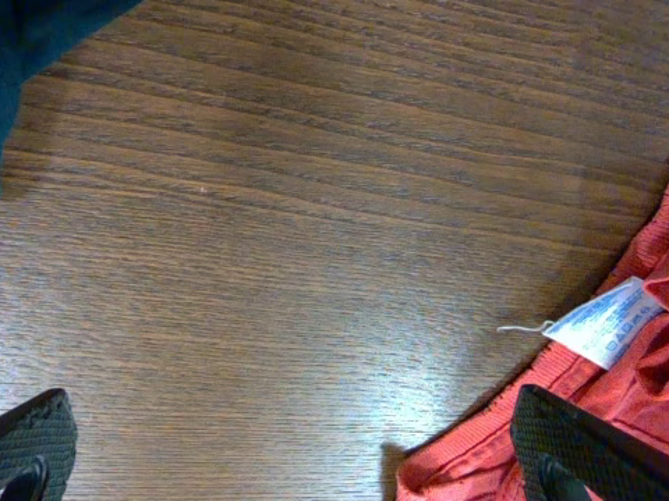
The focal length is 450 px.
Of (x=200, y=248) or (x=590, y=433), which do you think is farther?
(x=200, y=248)

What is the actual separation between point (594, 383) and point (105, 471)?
0.18 meters

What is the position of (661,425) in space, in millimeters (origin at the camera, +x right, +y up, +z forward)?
(128, -69, 188)

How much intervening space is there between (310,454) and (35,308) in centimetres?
10.6

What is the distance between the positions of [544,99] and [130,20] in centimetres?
11.3

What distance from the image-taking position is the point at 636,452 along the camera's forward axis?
6.9 centimetres

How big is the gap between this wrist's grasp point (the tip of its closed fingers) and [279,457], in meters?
0.08

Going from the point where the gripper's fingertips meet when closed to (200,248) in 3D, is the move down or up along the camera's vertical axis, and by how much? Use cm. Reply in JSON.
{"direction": "up", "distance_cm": 3.4}

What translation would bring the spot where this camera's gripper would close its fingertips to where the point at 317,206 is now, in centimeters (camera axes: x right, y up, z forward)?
(0.4, 4.7, 3.7)

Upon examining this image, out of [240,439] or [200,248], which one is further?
[240,439]

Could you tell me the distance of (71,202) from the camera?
0.381ft

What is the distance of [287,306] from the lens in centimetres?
14.2

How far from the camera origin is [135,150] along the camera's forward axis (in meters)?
0.12

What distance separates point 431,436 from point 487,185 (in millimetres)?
98

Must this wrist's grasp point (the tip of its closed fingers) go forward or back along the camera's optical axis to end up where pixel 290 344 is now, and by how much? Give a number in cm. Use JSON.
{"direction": "forward", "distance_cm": 5.2}

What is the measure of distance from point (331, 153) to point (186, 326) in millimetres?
68

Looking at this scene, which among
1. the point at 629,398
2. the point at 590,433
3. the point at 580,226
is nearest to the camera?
the point at 590,433

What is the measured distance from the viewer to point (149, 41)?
0.11m

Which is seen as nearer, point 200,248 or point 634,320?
point 200,248

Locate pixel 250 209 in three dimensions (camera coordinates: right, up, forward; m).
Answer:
(-0.024, 0.012, 0.127)

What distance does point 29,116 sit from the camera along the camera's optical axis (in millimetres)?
106

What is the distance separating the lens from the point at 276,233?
0.432ft

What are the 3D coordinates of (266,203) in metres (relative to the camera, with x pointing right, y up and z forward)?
(-0.019, 0.013, 0.128)

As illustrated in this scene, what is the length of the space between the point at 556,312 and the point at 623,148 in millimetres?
58

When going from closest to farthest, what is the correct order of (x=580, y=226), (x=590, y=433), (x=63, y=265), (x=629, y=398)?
(x=590, y=433), (x=63, y=265), (x=580, y=226), (x=629, y=398)

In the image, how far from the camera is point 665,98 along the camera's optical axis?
141 millimetres

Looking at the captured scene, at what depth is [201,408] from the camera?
5.90 inches
